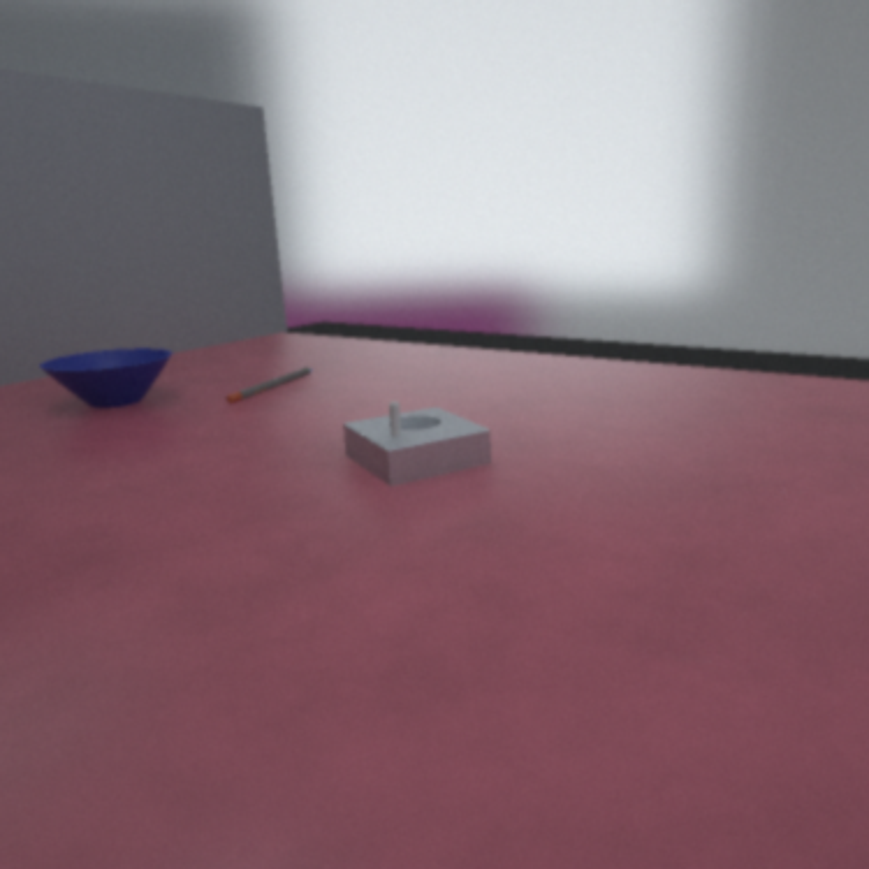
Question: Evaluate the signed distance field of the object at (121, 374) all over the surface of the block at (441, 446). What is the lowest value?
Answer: 23.9 cm

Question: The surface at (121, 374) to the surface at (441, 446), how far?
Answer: 32.5 cm

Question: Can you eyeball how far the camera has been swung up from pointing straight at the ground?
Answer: 73°

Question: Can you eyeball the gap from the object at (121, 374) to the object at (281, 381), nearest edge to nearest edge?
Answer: 6.3 cm

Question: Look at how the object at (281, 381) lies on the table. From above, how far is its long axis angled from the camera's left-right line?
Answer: 67°

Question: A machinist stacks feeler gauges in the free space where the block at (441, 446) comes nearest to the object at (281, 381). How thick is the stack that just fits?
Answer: 19.6 cm

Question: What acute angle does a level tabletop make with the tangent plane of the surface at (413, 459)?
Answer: 89°

